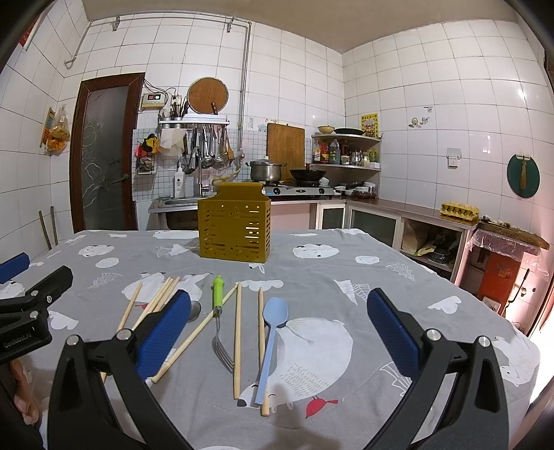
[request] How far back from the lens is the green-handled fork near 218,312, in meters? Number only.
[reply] 0.263
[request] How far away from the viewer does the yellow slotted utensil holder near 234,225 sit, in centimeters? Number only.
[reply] 43.5
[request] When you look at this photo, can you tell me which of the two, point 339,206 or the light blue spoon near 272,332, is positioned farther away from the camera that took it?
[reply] point 339,206
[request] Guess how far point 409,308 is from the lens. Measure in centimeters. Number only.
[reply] 26.0
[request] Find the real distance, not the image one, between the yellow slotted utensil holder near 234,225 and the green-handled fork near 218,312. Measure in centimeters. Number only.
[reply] 20.9
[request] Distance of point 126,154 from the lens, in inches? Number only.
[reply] 52.3
